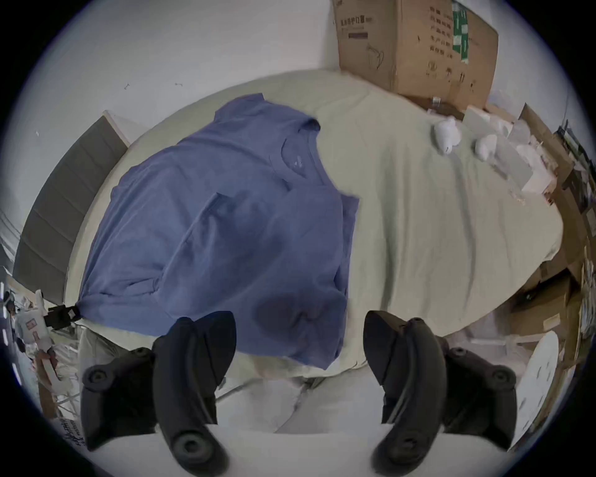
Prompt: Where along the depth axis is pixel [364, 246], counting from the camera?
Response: 16.7 centimetres

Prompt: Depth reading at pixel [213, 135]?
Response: 34.7 centimetres

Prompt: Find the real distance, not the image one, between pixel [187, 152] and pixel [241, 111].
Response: 20.5 centimetres

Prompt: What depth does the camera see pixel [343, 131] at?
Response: 27.0 centimetres

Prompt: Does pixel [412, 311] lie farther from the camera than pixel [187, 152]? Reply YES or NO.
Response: NO

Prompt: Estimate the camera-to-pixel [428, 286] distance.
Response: 13.7 centimetres

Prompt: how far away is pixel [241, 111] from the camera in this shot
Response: 40.0 centimetres

